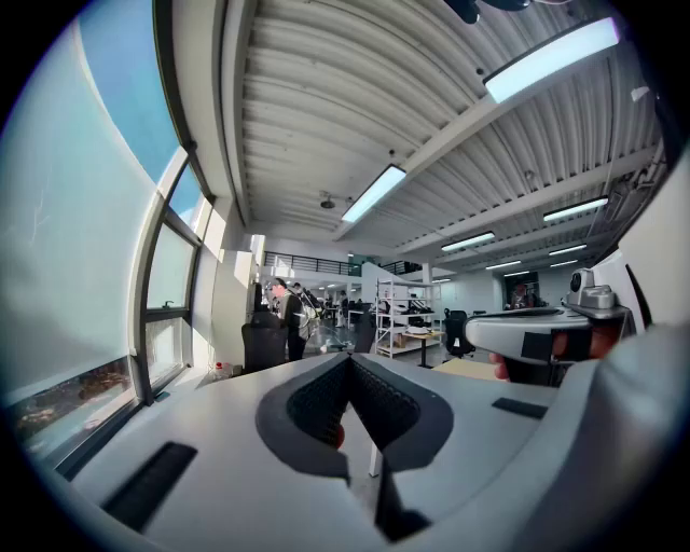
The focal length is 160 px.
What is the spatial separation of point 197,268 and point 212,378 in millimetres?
1263

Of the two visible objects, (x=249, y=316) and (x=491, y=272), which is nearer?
(x=249, y=316)

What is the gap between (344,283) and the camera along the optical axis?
5837mm

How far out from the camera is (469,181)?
1.689 metres

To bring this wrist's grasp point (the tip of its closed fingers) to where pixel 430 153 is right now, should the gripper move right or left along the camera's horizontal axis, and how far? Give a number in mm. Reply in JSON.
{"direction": "right", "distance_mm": 799}

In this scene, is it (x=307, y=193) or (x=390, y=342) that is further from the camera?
(x=390, y=342)

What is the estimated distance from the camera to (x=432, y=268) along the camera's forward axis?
16.154 feet

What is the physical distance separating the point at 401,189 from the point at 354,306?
4291mm

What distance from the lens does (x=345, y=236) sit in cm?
362.3

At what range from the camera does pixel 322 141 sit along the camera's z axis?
4.458ft

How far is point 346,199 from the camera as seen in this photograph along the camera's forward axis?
7.770 ft

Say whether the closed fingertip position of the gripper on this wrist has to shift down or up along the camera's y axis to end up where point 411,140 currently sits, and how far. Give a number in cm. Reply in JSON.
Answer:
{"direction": "up", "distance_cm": 137.7}

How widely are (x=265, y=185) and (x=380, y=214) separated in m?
1.870

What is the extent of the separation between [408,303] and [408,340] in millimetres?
998

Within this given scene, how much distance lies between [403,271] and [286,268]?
4127 millimetres

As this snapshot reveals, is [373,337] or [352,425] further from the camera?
[373,337]

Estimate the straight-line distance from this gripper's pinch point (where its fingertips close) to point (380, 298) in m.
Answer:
3.985

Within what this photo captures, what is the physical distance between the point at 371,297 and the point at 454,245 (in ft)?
9.897

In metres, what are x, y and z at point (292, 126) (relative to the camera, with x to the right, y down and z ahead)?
(-0.503, -1.369, 1.160)

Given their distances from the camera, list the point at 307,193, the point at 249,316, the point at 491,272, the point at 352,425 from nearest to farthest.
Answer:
the point at 352,425 → the point at 249,316 → the point at 307,193 → the point at 491,272

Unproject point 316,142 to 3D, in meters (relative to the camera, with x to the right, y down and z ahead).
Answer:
(-0.309, -1.329, 1.370)

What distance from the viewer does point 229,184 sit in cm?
150.5

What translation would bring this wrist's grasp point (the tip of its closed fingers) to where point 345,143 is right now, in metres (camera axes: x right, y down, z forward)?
(-0.023, -1.373, 1.281)

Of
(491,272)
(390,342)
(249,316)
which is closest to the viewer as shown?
(249,316)

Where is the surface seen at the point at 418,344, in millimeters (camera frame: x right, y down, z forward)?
(1862, 1834, 3830)

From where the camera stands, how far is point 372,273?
5.341 metres

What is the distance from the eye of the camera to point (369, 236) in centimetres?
365.0
